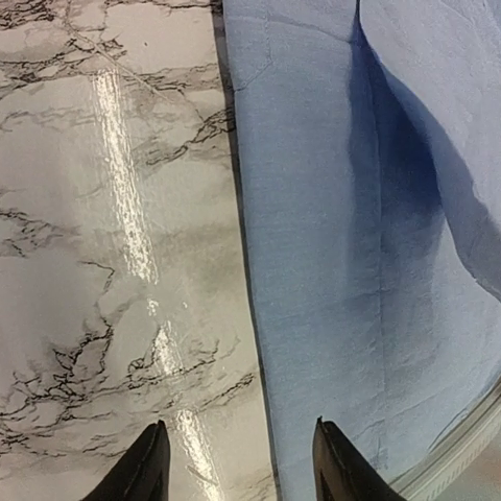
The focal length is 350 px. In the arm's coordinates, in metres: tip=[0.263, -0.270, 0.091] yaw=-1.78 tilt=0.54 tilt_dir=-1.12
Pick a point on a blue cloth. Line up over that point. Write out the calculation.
Blue cloth: pixel (388, 209)
Where the gripper would land: (170, 349)
Offset right in the picture ~ 0.141 m
Offset up in the picture ~ 0.070 m
Picture right, in the arm's axes = (cos(yaw), sin(yaw)) = (cos(-1.78), sin(-1.78)) = (-0.208, -0.978)
Picture up, in the arm's axes = (-sin(yaw), cos(yaw)) = (0.978, -0.208)
Move = offset right * picture right + offset up * picture up = 0.141 * (-0.208, -0.978) + 0.070 * (0.978, -0.208) = (0.039, -0.152) m
Goal = tip + move = (0.263, -0.270) + (0.039, -0.152) = (0.302, -0.422) m
Length of the move = sqrt(0.039**2 + (-0.152)**2) = 0.157 m
Lined up before moving (within 0.02 m)? 0.157 >= 0.02, so no
